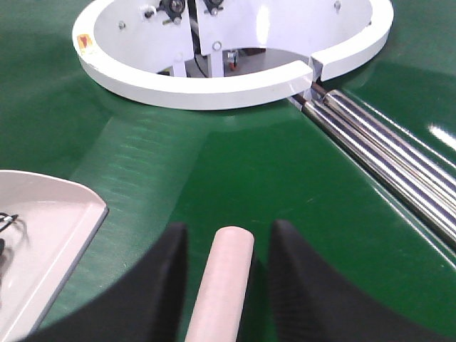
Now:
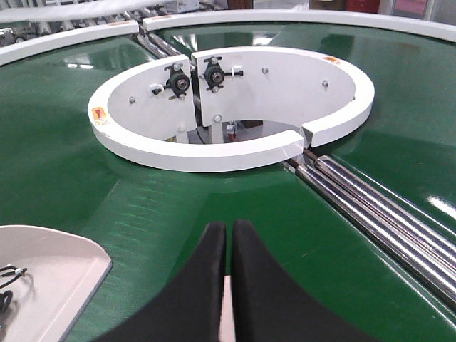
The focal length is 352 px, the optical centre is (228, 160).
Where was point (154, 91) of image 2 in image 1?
[146, 14]
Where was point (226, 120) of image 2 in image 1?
[227, 47]
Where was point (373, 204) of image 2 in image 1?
[385, 144]
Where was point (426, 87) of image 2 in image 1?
[449, 11]
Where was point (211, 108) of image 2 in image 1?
[210, 34]
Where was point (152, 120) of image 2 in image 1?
[146, 48]
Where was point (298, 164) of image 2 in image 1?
[305, 100]
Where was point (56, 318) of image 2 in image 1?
[52, 266]
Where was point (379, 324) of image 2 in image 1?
[385, 273]
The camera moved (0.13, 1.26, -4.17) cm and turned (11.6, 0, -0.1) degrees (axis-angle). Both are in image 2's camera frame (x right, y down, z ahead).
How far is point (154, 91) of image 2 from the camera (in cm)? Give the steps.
Same point in image 1: (146, 14)
Lens distortion: small
Without the rotation = (146, 14) rotated by (-11.6, 0, 0.1) degrees = (151, 92)
Parallax in x = 151 − 154 = -3 px, too small to triangulate
Depth ≈ 97.1 cm
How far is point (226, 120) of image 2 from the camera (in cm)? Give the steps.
Same point in image 1: (227, 47)
Lens distortion: small
Without the rotation = (227, 47) rotated by (-11.6, 0, 0.1) degrees = (227, 122)
Parallax in y = 122 − 120 = 2 px, too small to triangulate
Depth ≈ 116.3 cm
